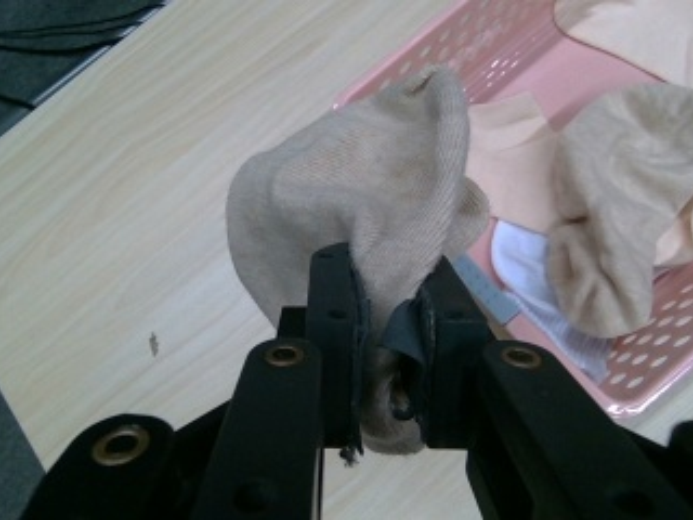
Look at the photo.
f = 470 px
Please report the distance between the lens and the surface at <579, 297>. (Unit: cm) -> 25.8 cm
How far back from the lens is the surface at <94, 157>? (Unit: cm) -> 35.9 cm
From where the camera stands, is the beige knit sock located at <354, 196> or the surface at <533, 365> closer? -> the surface at <533, 365>
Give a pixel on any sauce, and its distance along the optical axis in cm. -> I can't spot any sauce.
